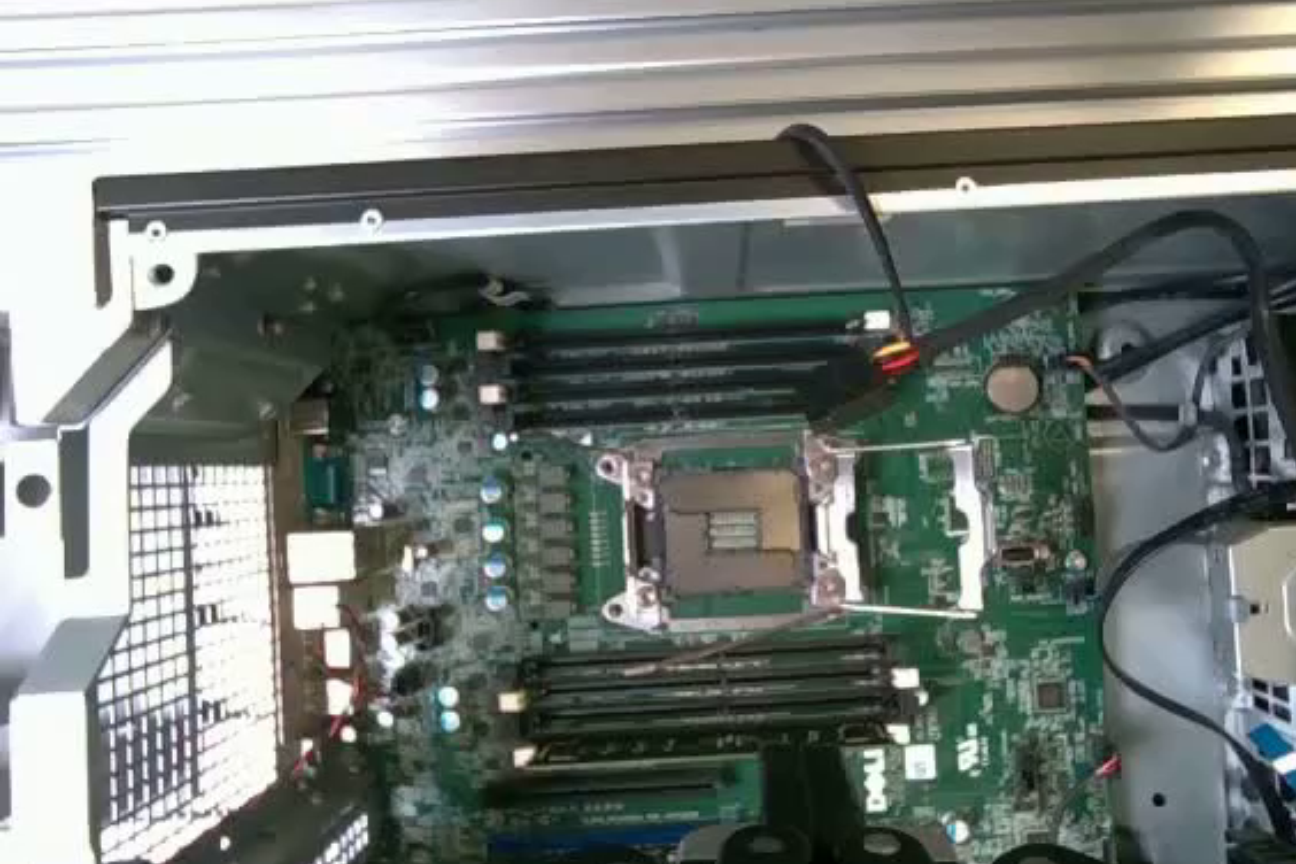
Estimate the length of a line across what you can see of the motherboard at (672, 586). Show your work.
Real span ≈ 28.1 cm
Edges: (374, 591), (1091, 581)
Apparent span = √((1091 − 374)² + (591 − 581)²) = 717 px
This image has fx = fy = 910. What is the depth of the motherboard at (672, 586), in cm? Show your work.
Distance = focal length × real span / apparent span = 910 × 28.1 / 717 = 35.7 cm
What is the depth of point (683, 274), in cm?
32.3
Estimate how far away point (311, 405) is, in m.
0.33
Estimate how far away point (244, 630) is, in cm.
29.6
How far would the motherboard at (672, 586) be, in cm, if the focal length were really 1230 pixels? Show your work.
Distance = focal length × real span / apparent span = 1230 × 28.1 / 717 = 48.2 cm
